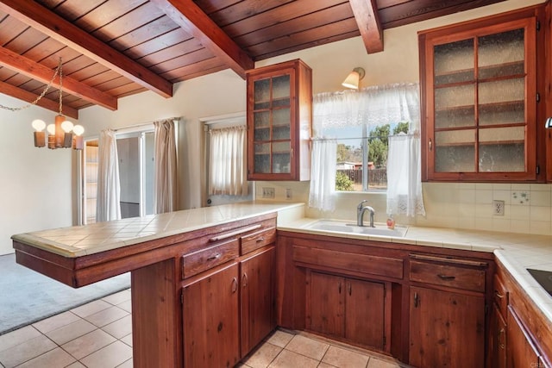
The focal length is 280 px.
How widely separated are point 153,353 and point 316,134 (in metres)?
2.12

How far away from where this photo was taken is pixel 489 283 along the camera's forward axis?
5.39 feet

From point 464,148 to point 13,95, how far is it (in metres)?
6.15

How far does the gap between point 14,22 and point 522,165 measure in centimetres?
464

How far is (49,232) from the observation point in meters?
1.38

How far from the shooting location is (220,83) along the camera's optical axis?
3475mm

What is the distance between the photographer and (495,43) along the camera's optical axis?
6.00ft

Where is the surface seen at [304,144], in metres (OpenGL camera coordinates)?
(0.27, 0.37, -2.63)

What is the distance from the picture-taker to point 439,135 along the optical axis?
1.98 m

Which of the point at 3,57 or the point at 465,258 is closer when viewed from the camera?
the point at 465,258

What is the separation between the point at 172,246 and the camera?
1461 mm

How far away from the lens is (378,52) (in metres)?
2.47

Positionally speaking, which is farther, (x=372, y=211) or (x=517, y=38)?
(x=372, y=211)

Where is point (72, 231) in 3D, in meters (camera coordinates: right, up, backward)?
(-1.01, -0.24, -1.40)

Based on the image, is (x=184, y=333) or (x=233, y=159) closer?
(x=184, y=333)

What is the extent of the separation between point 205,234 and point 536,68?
7.25 ft

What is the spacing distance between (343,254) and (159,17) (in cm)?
262

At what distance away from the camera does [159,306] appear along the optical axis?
1519 mm

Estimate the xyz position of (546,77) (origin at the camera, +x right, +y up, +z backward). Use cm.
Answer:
(158, 62, -165)

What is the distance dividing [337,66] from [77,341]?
3.23 meters

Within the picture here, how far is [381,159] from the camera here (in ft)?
8.41

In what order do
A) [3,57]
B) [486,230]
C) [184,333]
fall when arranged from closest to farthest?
[184,333] → [486,230] → [3,57]

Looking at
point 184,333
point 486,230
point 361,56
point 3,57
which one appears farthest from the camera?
point 3,57
